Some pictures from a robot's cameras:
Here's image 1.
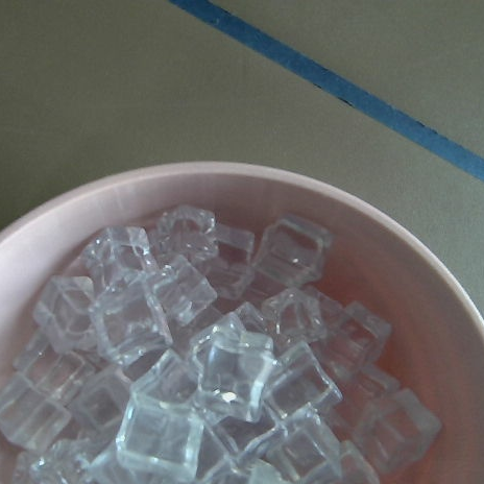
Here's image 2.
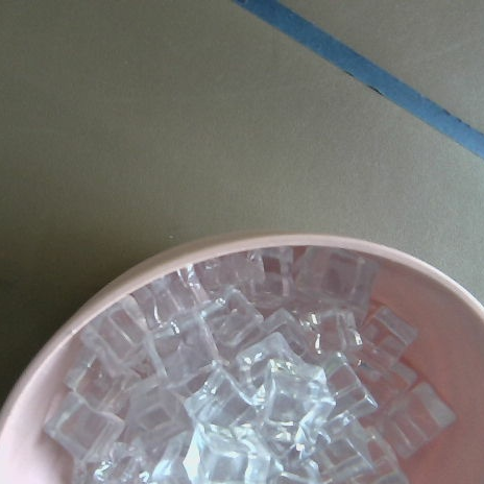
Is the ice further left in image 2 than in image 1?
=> no
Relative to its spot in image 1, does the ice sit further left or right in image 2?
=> right
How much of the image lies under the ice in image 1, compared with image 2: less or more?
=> more
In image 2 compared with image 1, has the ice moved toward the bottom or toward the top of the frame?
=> toward the bottom
